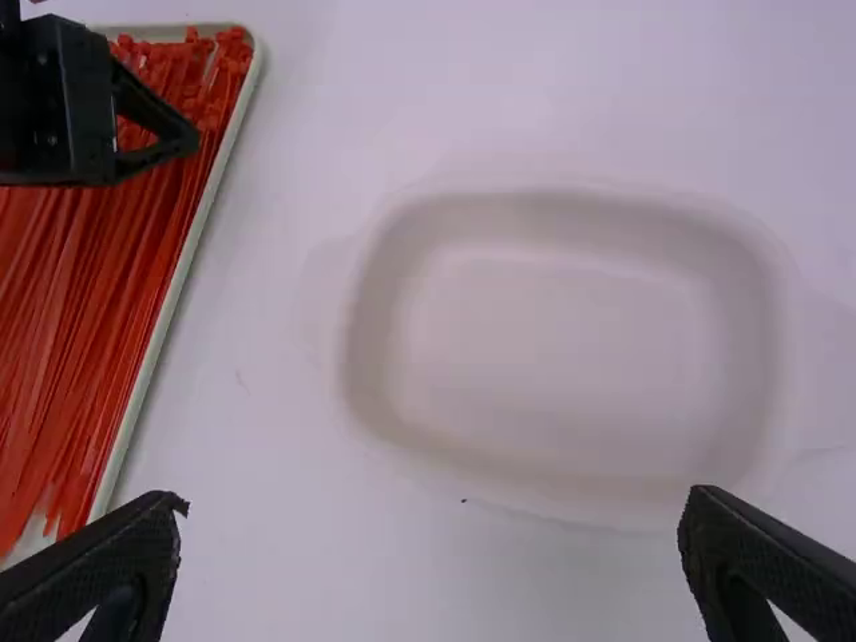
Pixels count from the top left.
How far left/right must the TCP travel to sit in line with the white dish near (x=569, y=353)?
A. left by 6.7cm
B. right by 6.7cm
=> B
How far must the end effector move forward until its tips are level with the white dish near (x=569, y=353)?
A. 8.4cm
B. 15.6cm
=> B
